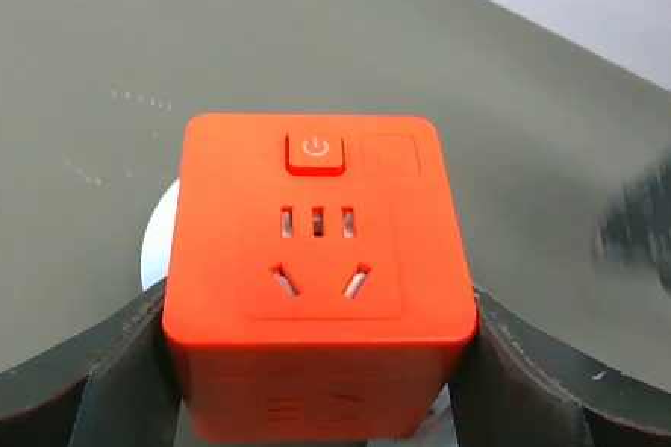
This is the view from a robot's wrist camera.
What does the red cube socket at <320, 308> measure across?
56 mm
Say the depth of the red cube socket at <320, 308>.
107 mm
